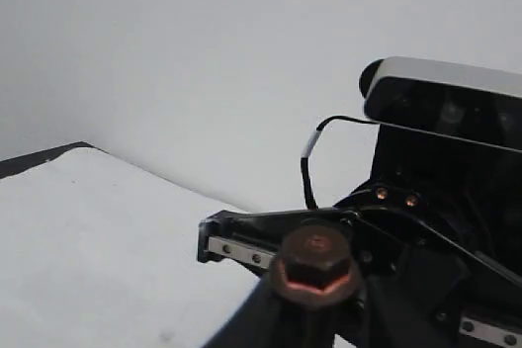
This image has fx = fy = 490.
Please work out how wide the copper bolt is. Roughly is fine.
The copper bolt: about 0.02 meters.
